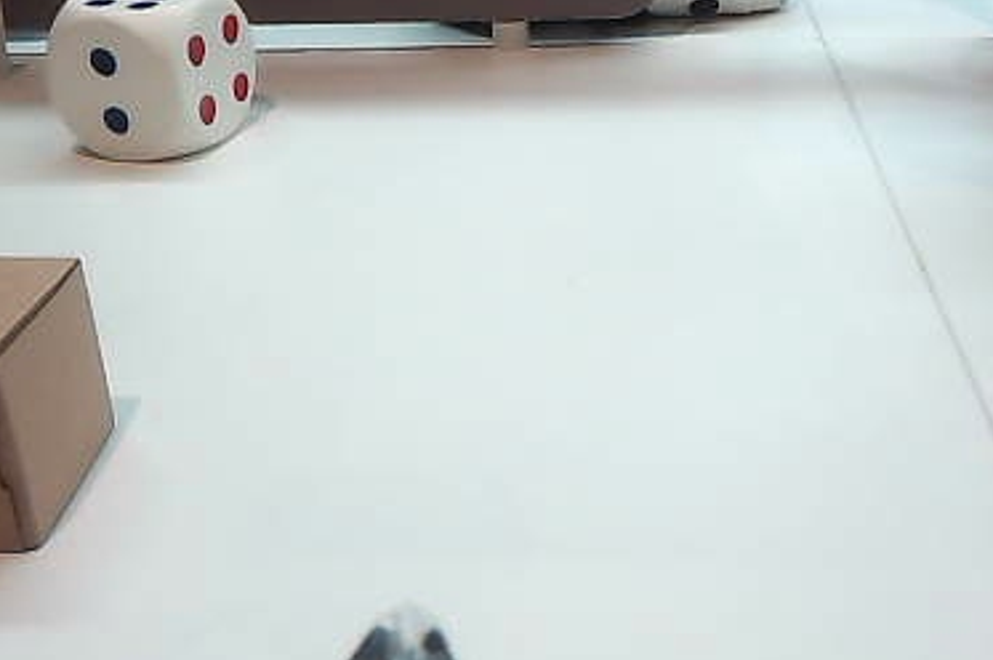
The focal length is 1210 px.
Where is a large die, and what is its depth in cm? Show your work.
Location: (150, 51)
Edge pixels: (49, 66), (254, 66)
Size in the image = 254 - 49 = 205 px
True size ≈ 10.5 cm
Depth = focal length × true size / size in the image = 1210 × 10.5 / 205 = 62.0 cm
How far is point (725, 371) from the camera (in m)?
0.43
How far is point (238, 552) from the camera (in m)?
0.36
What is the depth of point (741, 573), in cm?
34.3
